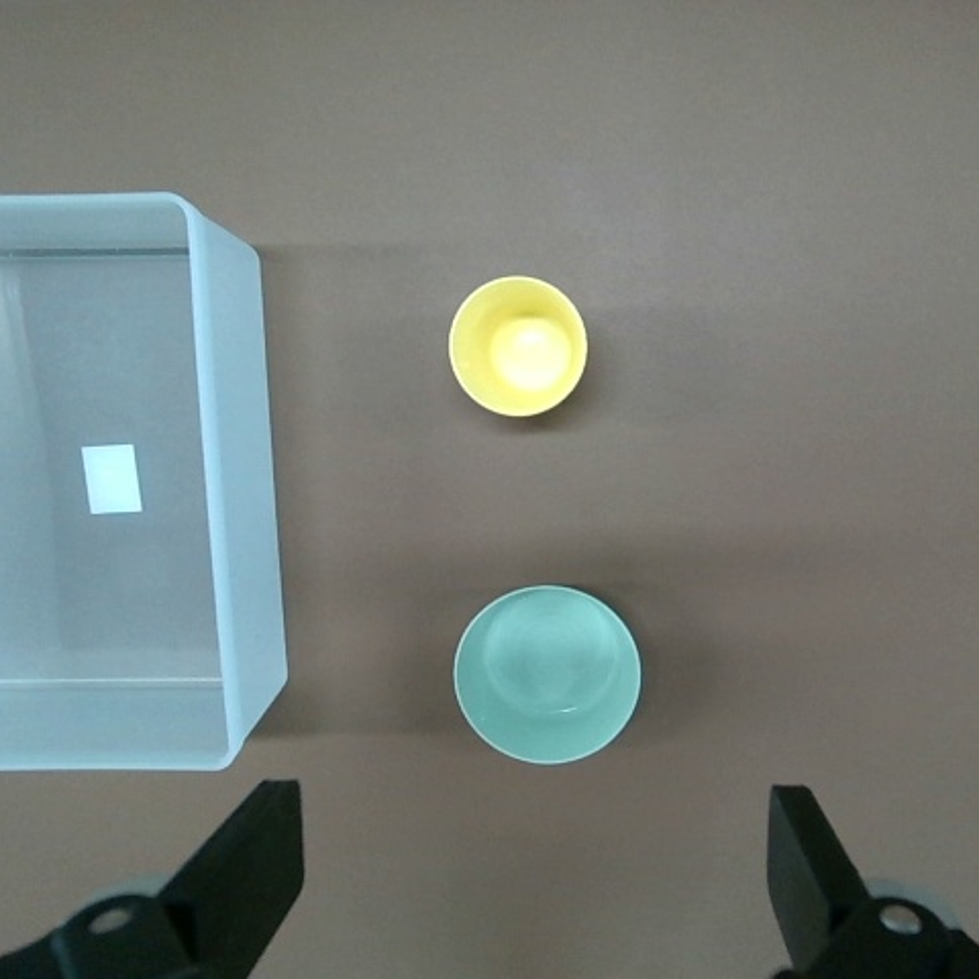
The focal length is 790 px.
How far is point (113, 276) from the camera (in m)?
0.513
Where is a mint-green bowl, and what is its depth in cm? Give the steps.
Position in the image: (549, 672)
Endpoints: (455, 675), (639, 675)
Apparent span = 639 - 455 = 184 px
Physical span ≈ 12.1 cm
Depth = focal length · physical span / apparent span = 790 · 12.1 / 184 = 52.0 cm
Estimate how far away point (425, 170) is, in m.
0.503
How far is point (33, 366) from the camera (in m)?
0.522
